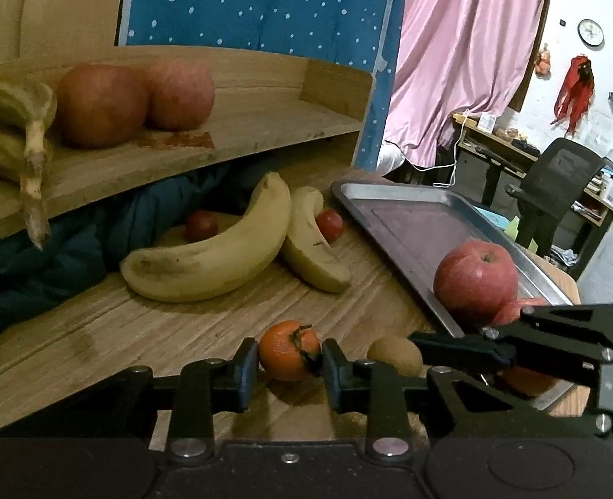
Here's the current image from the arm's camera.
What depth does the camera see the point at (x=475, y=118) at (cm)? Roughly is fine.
Approx. 186 cm

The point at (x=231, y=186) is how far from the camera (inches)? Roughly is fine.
Approx. 11 in

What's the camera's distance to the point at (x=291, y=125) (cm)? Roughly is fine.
Approx. 34 cm

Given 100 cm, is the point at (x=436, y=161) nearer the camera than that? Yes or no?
No

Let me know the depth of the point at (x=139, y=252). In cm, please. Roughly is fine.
Approx. 19 cm

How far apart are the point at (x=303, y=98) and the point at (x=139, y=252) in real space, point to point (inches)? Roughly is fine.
Approx. 15 in

